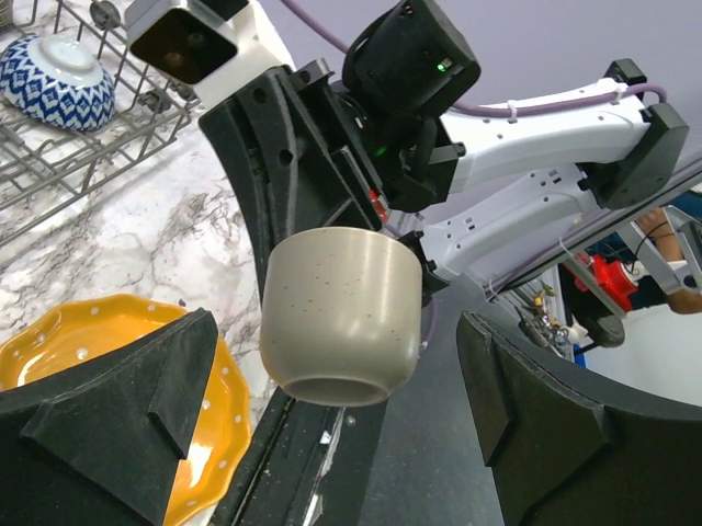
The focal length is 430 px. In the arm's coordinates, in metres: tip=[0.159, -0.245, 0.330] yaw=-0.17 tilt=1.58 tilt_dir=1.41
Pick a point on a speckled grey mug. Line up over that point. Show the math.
Speckled grey mug: pixel (342, 295)
Where the gripper would land: (335, 322)
Error right in the image ≈ -0.002 m
Error up in the image ≈ 0.007 m
Image right, in the arm's axes = (cos(yaw), sin(yaw)) = (cos(-0.17), sin(-0.17)) = (0.986, -0.169)
Image up, in the arm's axes = (-sin(yaw), cos(yaw)) = (0.169, 0.986)
Move = error right · image right + error up · image up = -0.002 · (0.986, -0.169) + 0.007 · (0.169, 0.986) = (-0.001, 0.007) m
Target = tip + move = (0.159, -0.245) + (-0.001, 0.007) = (0.158, -0.238) m
Length of the move = √((-0.001)² + 0.007²) = 0.007 m
Already lined up (within 0.02 m)? 0.007 < 0.02, so yes
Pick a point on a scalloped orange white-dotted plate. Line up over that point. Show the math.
Scalloped orange white-dotted plate: pixel (93, 328)
Where the gripper would land: (335, 322)
Error right in the image ≈ -0.066 m
Error up in the image ≈ 0.111 m
Image right, in the arm's axes = (cos(yaw), sin(yaw)) = (cos(-0.17), sin(-0.17)) = (0.986, -0.169)
Image up, in the arm's axes = (-sin(yaw), cos(yaw)) = (0.169, 0.986)
Move = error right · image right + error up · image up = -0.066 · (0.986, -0.169) + 0.111 · (0.169, 0.986) = (-0.046, 0.121) m
Target = tip + move = (0.159, -0.245) + (-0.046, 0.121) = (0.113, -0.124) m
Length of the move = √((-0.046)² + 0.121²) = 0.129 m
Already lined up (within 0.02 m)? 0.129 ≥ 0.02, so no
